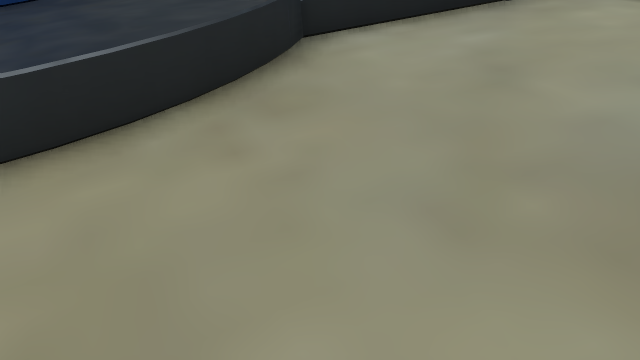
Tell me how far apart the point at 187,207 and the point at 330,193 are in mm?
68

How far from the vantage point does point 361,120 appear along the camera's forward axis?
0.928ft

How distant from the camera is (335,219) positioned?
19.7cm

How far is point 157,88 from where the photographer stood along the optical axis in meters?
0.31

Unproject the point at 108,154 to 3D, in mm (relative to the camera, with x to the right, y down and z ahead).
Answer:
(-125, -15, 264)

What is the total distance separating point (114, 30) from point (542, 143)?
0.29 m

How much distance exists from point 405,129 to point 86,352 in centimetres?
19.7

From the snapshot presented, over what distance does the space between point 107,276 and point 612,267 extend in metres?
0.19

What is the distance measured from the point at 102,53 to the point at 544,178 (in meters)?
0.26

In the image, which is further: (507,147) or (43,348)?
(507,147)

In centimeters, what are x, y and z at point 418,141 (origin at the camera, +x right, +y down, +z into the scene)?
(5.6, -2.2, 25.4)

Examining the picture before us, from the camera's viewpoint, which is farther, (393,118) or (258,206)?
(393,118)

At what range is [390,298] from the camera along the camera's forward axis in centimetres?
15.6

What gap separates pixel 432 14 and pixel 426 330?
1.488 ft

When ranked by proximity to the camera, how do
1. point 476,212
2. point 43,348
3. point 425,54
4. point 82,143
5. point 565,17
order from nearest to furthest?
1. point 43,348
2. point 476,212
3. point 82,143
4. point 425,54
5. point 565,17

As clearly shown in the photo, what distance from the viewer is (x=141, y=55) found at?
290 mm

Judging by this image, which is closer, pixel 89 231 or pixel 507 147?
pixel 89 231

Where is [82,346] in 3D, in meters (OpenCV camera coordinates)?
(-0.078, 0.055, 0.147)

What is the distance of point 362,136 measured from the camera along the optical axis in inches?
10.38

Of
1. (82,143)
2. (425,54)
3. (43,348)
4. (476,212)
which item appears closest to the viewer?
(43,348)

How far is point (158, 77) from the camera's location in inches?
11.96

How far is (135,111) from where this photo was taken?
0.30 metres

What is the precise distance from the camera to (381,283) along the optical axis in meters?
0.16
